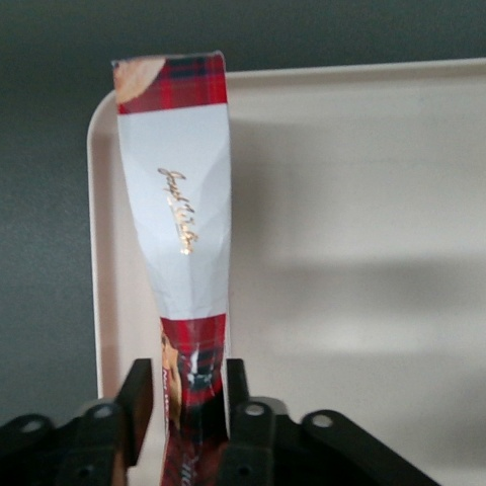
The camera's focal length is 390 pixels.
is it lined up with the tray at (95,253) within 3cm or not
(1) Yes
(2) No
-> 2
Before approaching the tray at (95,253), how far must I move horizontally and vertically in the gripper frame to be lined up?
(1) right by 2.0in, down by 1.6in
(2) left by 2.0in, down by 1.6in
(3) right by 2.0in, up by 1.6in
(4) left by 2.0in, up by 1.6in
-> 4
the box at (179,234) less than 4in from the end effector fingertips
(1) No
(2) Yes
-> 2
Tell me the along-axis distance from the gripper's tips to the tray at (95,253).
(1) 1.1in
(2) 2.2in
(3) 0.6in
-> 2
